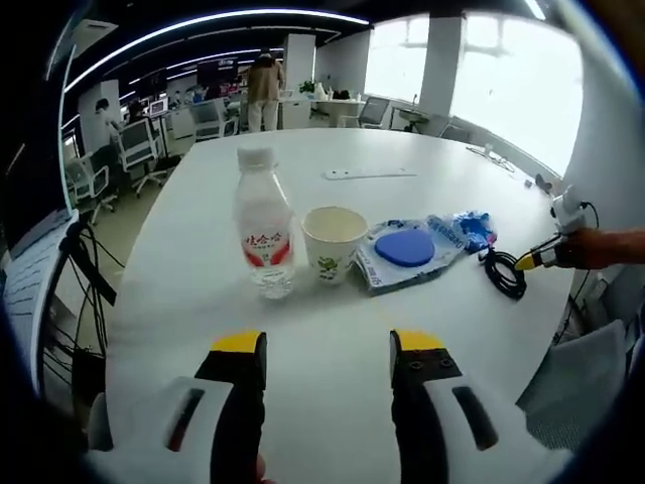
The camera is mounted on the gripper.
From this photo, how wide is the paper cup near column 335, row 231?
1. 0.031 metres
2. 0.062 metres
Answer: 2. 0.062 metres
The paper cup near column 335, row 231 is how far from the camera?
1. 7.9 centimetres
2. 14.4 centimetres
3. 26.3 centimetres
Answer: 3. 26.3 centimetres
